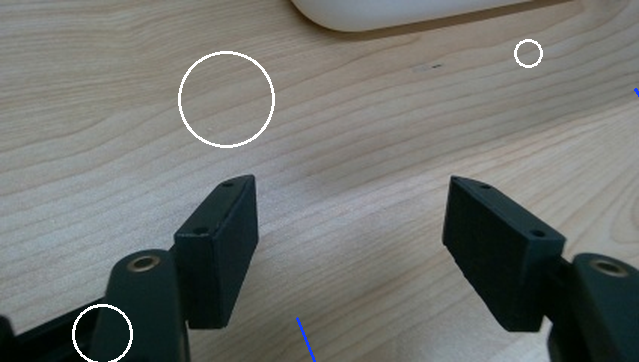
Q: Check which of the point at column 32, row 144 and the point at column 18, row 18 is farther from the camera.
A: The point at column 18, row 18.
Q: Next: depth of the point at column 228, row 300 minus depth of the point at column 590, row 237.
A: -5.9 cm.
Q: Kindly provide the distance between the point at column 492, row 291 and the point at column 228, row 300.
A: 6.2 cm.
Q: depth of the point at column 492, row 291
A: 7.7 cm.
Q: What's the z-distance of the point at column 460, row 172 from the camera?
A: 14.0 cm.
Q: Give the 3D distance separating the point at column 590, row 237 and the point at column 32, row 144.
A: 22.1 cm.
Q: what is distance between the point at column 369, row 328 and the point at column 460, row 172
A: 7.6 cm.
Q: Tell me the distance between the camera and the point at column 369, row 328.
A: 10.7 cm.
